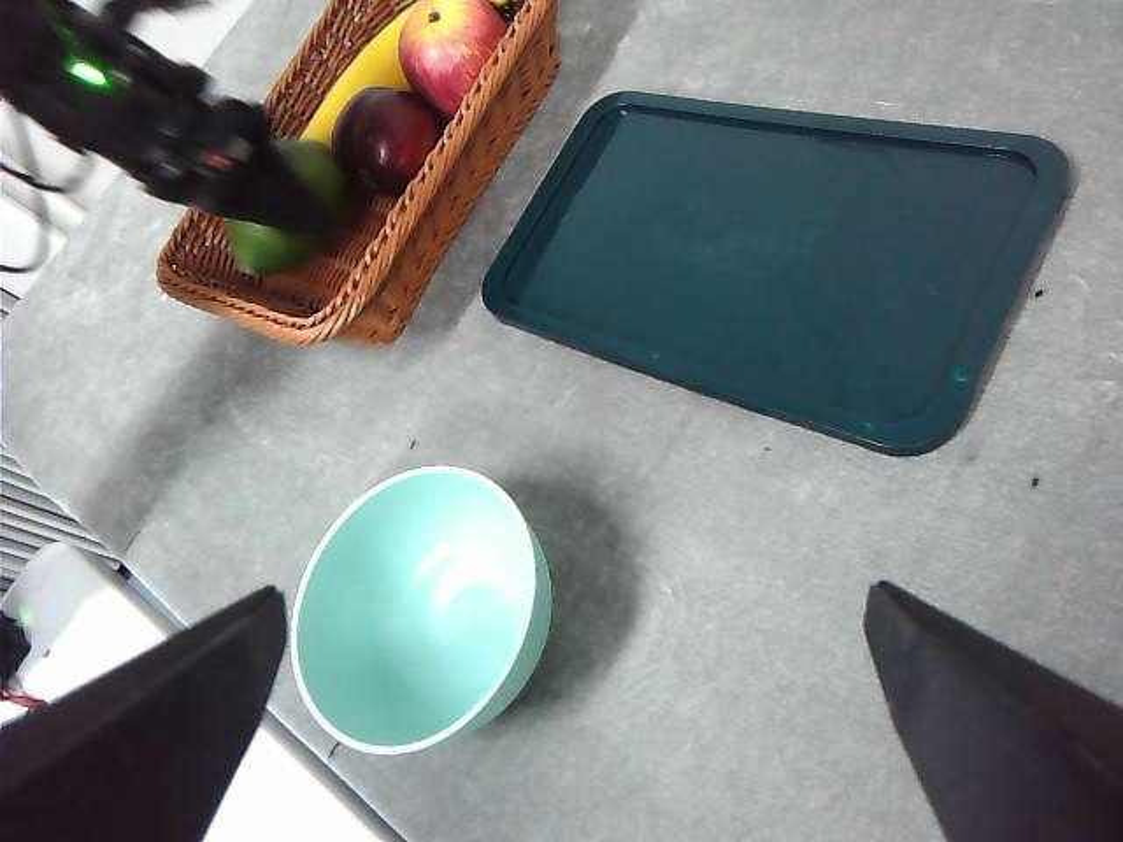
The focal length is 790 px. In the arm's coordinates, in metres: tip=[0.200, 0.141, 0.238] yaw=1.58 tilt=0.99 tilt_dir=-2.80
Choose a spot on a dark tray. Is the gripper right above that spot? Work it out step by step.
Dark tray: at (788, 264)
Where the gripper would land: (838, 778)
Offset right in the image ≈ 0.016 m (as if seen from straight overhead; perspective puts the point's pixel left of the landing spot)
Offset up in the image ≈ 0.228 m
Image right, in the arm's axes = (cos(yaw), sin(yaw)) = (cos(1.58), sin(1.58)) = (-0.009, 1.000)
Image up, in the arm's axes = (-sin(yaw), cos(yaw)) = (-1.000, -0.009)
Move = offset right × image right + offset up × image up = 0.016 × (-0.009, 1.000) + 0.228 × (-1.000, -0.009) = (-0.228, 0.014) m
Target = tip + move = (0.200, 0.141) + (-0.228, 0.014) = (-0.028, 0.155) m
Length of the move = √((-0.228)² + 0.014²) = 0.228 m
Lined up (within 0.02 m)? 0.228 ≥ 0.02, so no
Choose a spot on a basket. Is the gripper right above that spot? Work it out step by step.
Basket: at (376, 279)
Where the gripper would land: (838, 778)
Offset right in the image ≈ -0.188 m
Offset up in the image ≈ 0.245 m
Image right, in the arm's axes = (cos(yaw), sin(yaw)) = (cos(1.58), sin(1.58)) = (-0.009, 1.000)
Image up, in the arm's axes = (-sin(yaw), cos(yaw)) = (-1.000, -0.009)
Move = offset right × image right + offset up × image up = -0.188 × (-0.009, 1.000) + 0.245 × (-1.000, -0.009) = (-0.243, -0.190) m
Target = tip + move = (0.200, 0.141) + (-0.243, -0.190) = (-0.043, -0.049) m
Length of the move = √((-0.243)² + (-0.190)²) = 0.308 m
Lined up (within 0.02 m)? 0.308 ≥ 0.02, so no
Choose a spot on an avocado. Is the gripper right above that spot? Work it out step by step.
Avocado: at (262, 242)
Where the gripper would land: (838, 778)
Offset right in the image ≈ -0.279 m
Offset up in the image ≈ 0.304 m
Image right, in the arm's axes = (cos(yaw), sin(yaw)) = (cos(1.58), sin(1.58)) = (-0.009, 1.000)
Image up, in the arm's axes = (-sin(yaw), cos(yaw)) = (-1.000, -0.009)
Move = offset right × image right + offset up × image up = -0.279 × (-0.009, 1.000) + 0.304 × (-1.000, -0.009) = (-0.301, -0.282) m
Target = tip + move = (0.200, 0.141) + (-0.301, -0.282) = (-0.101, -0.141) m
Length of the move = √((-0.301)² + (-0.282)²) = 0.412 m
Lined up (within 0.02 m)? 0.412 ≥ 0.02, so no
